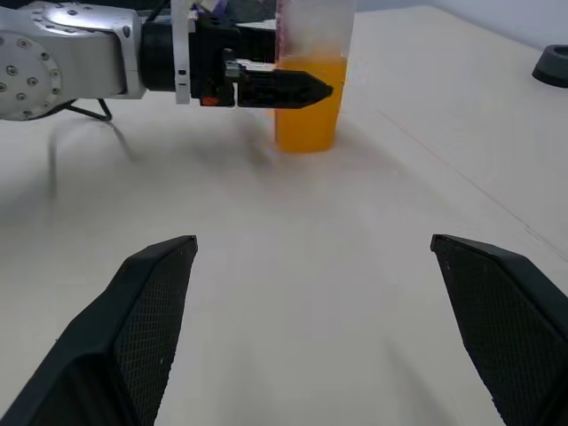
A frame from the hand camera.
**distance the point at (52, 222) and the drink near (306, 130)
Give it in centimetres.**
21.9

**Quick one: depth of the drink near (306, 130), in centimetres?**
31.4

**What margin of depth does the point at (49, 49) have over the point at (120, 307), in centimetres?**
16.4

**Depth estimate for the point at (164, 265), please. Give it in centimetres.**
7.8

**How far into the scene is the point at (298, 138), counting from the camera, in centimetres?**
32.2

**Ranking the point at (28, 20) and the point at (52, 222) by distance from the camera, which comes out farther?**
point at (52, 222)

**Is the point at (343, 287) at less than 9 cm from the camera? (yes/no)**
no

